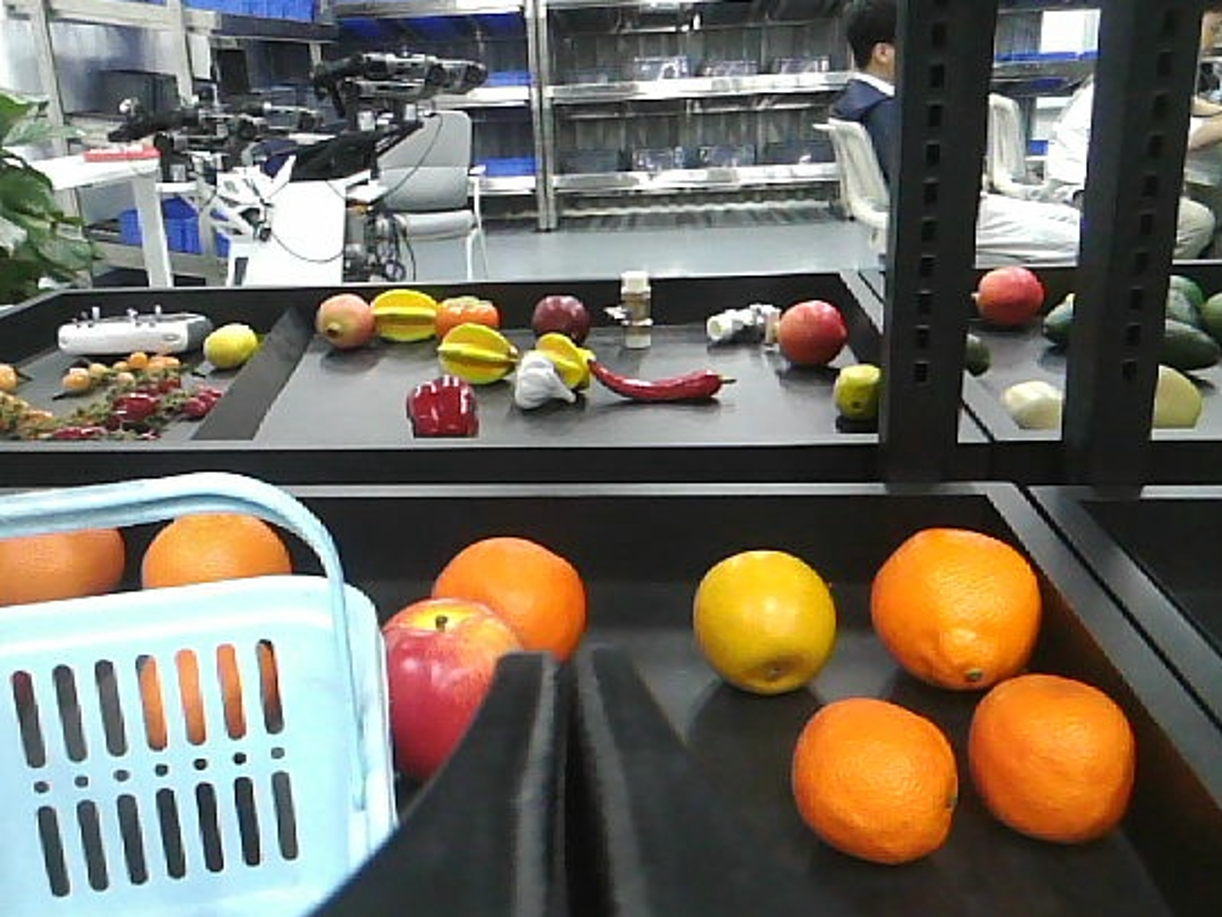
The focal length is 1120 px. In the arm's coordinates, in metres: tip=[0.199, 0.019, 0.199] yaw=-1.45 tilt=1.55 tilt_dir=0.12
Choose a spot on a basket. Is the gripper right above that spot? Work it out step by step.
Basket: at (179, 694)
Spot straight below the gripper: below the picture
Gap right in the picture ≈ -0.156 m
Gap up in the picture ≈ 0.311 m
Picture right, in the arm's axes = (cos(yaw), sin(yaw)) = (cos(-1.45), sin(-1.45)) = (0.121, -0.993)
Picture up, in the arm's axes = (-sin(yaw), cos(yaw)) = (0.993, 0.121)
Move = gap right × picture right + gap up × picture up = -0.156 × (0.121, -0.993) + 0.311 × (0.993, 0.121) = (0.290, 0.193) m
New position = tip + move = (0.199, 0.019) + (0.290, 0.193) = (0.489, 0.212) m
Distance to move = √(0.290² + 0.193²) = 0.348 m
Lined up (within 0.02 m)? 0.348 ≥ 0.02, so no
